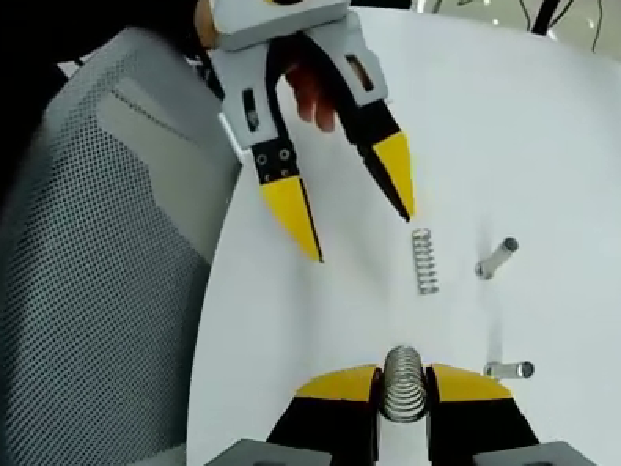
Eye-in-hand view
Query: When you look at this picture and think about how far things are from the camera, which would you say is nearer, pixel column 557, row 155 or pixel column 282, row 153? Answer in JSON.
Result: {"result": "pixel column 282, row 153"}
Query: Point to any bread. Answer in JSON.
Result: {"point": null}
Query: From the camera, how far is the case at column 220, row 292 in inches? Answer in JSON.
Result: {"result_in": null}
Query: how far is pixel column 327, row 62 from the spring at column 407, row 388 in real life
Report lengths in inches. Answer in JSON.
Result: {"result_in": 6.6}
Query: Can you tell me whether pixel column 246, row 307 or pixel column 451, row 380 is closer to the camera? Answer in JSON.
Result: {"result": "pixel column 451, row 380"}
